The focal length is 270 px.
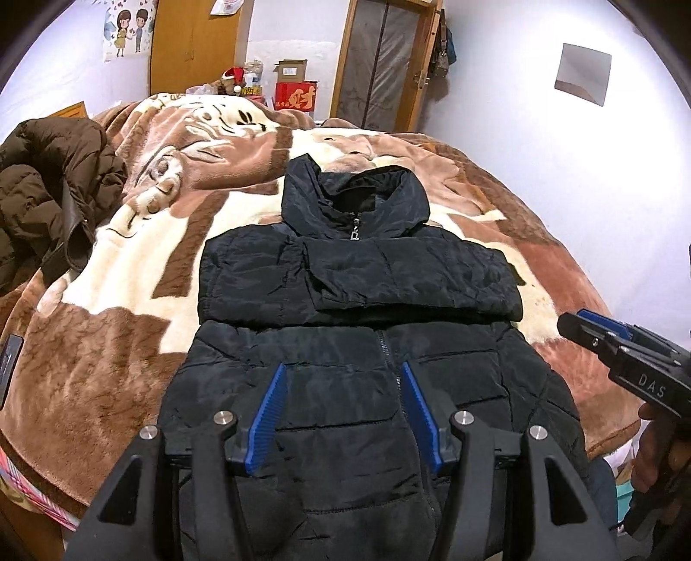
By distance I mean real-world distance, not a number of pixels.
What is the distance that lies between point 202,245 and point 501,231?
0.702 meters

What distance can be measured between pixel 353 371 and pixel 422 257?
0.679ft

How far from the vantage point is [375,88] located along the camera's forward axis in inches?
91.84

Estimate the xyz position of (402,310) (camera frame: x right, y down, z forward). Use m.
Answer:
(0.078, 0.018, 0.339)

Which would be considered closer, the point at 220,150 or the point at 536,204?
the point at 220,150

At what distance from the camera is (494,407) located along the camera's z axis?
258 millimetres

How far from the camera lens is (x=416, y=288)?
0.344m

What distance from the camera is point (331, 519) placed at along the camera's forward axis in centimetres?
17.0

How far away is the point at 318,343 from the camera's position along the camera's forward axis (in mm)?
306

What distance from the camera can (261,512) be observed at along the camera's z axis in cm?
15.8

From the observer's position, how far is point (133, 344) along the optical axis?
0.922 feet

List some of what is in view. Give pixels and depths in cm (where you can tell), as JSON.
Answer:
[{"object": "black jacket", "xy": [363, 302], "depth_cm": 32.8}, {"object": "brown coat", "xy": [48, 194]}, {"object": "blanket", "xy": [130, 345], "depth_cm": 27.9}]

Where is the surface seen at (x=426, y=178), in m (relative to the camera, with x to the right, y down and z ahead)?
(0.273, -0.382, 0.767)

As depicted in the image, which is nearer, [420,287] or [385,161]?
[420,287]

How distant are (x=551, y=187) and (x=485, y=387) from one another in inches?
57.76

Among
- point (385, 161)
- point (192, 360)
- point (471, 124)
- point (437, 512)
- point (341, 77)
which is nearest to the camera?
point (437, 512)

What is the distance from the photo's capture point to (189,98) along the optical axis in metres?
0.567

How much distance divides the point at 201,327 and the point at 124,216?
1.258 feet
